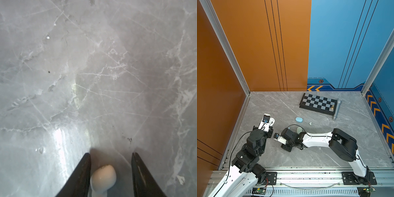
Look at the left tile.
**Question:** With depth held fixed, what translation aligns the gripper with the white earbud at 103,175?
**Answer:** left by 5 mm, down by 4 mm

